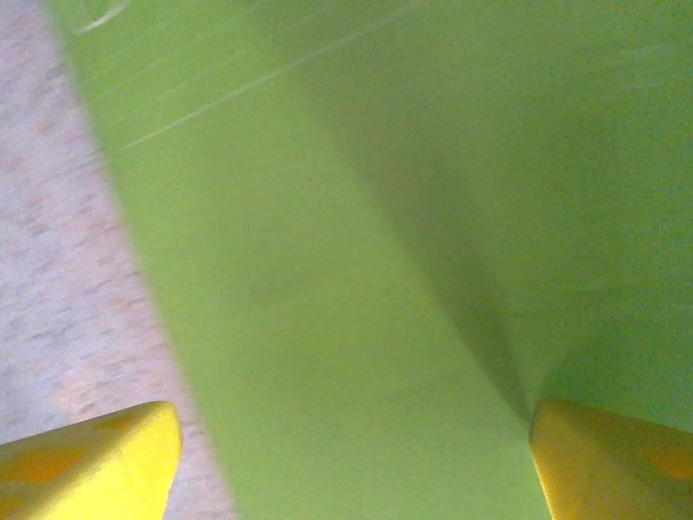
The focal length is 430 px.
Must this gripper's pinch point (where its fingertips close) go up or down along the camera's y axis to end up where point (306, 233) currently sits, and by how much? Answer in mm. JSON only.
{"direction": "up", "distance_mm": 43}

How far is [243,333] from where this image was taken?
0.412ft

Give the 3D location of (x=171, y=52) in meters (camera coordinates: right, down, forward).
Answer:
(-0.047, -0.057, 0.113)

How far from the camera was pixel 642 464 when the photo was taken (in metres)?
0.063

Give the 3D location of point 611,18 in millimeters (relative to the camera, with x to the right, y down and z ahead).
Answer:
(48, -45, 77)

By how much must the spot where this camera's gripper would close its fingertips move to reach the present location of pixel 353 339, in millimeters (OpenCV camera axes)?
(0, -15, 19)

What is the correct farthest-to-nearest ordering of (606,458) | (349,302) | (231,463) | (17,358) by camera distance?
(17,358) > (231,463) > (349,302) > (606,458)

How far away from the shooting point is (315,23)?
3.82 inches

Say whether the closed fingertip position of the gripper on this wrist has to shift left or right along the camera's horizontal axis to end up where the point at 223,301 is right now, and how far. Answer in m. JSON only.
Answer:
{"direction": "left", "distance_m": 0.038}

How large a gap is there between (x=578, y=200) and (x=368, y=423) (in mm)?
76

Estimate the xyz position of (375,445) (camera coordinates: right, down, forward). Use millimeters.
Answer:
(8, 50, 117)

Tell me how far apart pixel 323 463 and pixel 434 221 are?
3.11 inches

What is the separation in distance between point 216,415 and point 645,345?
12.1cm

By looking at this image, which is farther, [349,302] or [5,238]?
[5,238]

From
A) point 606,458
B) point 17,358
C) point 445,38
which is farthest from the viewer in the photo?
point 17,358

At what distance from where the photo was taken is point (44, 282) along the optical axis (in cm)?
15.5

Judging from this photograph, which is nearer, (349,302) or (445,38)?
(445,38)

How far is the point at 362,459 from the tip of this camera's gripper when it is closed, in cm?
3.4

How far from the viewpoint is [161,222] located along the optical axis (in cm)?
12.8

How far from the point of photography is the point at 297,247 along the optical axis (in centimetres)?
11.2

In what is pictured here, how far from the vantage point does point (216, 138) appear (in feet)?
0.373

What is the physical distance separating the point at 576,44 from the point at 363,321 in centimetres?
7.5

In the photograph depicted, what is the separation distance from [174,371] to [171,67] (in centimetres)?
9.3

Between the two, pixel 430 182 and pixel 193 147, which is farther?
pixel 193 147

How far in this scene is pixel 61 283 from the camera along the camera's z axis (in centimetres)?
15.2

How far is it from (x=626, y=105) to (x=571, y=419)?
6.0 cm

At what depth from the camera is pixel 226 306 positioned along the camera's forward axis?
0.412 ft
